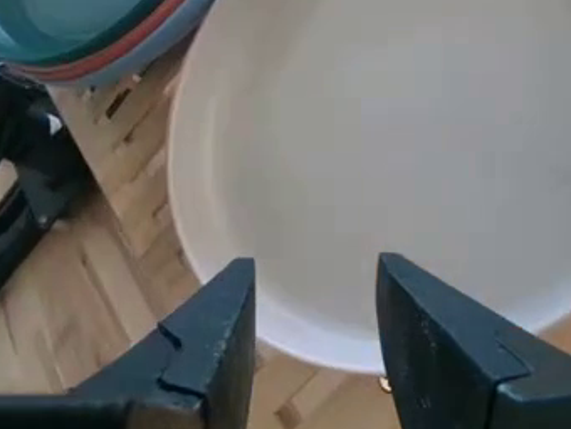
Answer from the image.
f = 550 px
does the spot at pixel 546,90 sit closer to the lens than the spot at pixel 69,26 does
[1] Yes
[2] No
[1] Yes
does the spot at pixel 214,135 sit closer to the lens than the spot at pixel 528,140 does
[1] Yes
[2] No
[2] No
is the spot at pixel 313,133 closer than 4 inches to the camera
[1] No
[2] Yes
[1] No
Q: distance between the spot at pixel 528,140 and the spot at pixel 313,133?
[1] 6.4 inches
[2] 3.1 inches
[2] 3.1 inches
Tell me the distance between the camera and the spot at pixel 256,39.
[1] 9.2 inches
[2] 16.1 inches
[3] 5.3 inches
[1] 9.2 inches
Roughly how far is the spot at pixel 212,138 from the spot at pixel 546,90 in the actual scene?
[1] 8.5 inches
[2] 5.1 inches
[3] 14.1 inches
[2] 5.1 inches
